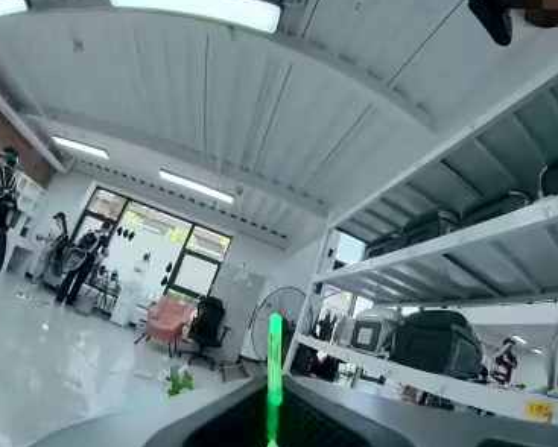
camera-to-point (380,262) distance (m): 0.96
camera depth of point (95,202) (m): 4.21
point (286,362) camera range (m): 1.38
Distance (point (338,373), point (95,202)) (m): 6.43
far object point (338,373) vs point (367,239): point (338,373)
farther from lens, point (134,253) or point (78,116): point (134,253)
